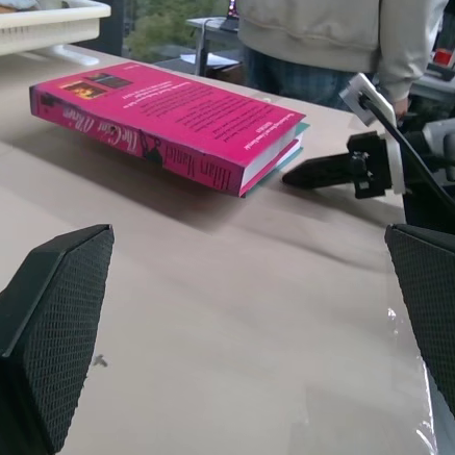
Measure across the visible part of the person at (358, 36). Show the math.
Actual span ≈ 41.0 cm
Opposite edges: (239, 36), (435, 36)
Span in the image = 435 − 239 = 196 px
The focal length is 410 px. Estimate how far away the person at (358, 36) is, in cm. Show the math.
Depth = focal length × actual span / span in the image = 410 × 41.0 / 196 = 85.8 cm
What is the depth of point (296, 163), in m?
0.481
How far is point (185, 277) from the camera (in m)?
0.288
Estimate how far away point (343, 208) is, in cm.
40.5
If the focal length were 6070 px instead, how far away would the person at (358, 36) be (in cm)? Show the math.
Depth = focal length × actual span / span in the image = 6070 × 41.0 / 196 = 1269.7 cm
